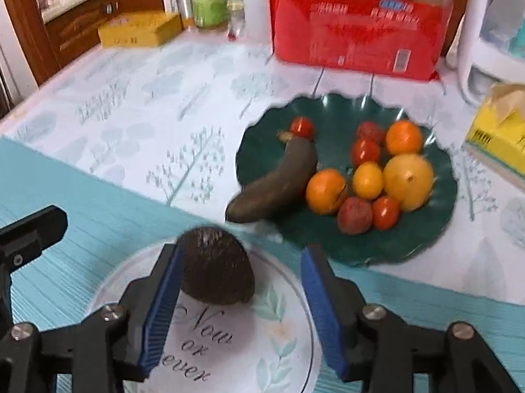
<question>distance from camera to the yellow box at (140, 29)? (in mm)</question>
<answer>596</answer>
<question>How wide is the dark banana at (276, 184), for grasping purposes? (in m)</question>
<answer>0.036</answer>
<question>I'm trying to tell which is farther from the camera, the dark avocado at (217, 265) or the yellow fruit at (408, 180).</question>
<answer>yellow fruit</answer>
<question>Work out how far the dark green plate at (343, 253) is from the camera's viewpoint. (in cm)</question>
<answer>24.8</answer>
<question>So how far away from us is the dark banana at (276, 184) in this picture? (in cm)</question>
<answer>26.6</answer>
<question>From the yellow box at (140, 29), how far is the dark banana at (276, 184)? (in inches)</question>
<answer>20.3</answer>
